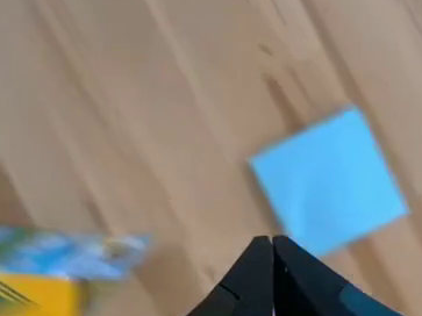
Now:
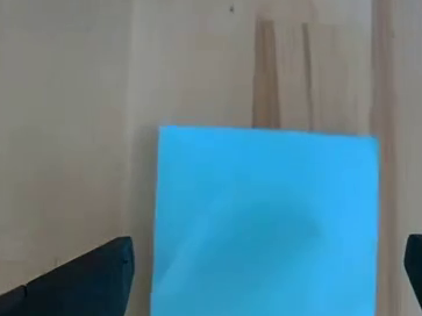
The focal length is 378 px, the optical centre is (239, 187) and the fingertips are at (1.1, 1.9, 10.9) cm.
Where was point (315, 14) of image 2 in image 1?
[291, 56]
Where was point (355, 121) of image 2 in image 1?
[338, 98]
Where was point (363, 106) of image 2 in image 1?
[340, 90]
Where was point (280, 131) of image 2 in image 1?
[307, 129]
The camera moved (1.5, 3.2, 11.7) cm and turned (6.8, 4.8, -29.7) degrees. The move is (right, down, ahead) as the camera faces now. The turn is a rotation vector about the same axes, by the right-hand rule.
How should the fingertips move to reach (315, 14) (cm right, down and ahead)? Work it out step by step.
Same point in image 1: (291, 56)
Lens distortion: small
With the camera's turn undone = (291, 56) rotated by (-6.8, -4.8, 29.7) degrees = (304, 137)
Shift in y = 137 - 14 = 123 px
Pixels from centre = 137 - 187 = -50 px
Depth = (focal length * move down - pixels from centre * move ahead) / shift = (378 * 3.2 - (-50) * 11.7) / 123 = (1209.6 - (-585)) / 123 = 1794.6 / 123 = 14.6 cm
Right of the camera = (x - centre x) * depth / focal length = (315 - 239) * 14.6 / 378 = 2.9 cm
Down from the camera = (y - centre y) * depth / focal length = (14 - 187) * 14.6 / 378 = -6.7 cm
From the fingertips = (right, down, depth) - fingertips = (2.9, -6.7, 14.6) - (1.1, 1.9, 10.9) = (1.8, -8.6, 3.7) cm
Would the fingertips close on that exact spot? no
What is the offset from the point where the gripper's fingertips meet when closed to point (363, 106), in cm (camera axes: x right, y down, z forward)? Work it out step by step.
Same point in image 1: (340, 90)
Lens distortion: small
With the camera's turn undone = (340, 90) rotated by (-6.8, -4.8, 29.7) degrees = (329, 188)
Shift in y = 188 - 106 = 82 px
Pixels from centre = 188 - 187 = 1 px
Depth = (focal length * move down - pixels from centre * move ahead) / shift = (378 * 3.2 - 1 * 11.7) / 82 = (1209.6 - 11.7) / 82 = 1197.9 / 82 = 14.6 cm
Right of the camera = (x - centre x) * depth / focal length = (363 - 239) * 14.6 / 378 = 4.8 cm
Down from the camera = (y - centre y) * depth / focal length = (106 - 187) * 14.6 / 378 = -3.1 cm
From the fingertips = (right, down, depth) - fingertips = (4.8, -3.1, 14.6) - (1.1, 1.9, 10.9) = (3.7, -5.0, 3.7) cm
Would the fingertips close on that exact spot? no
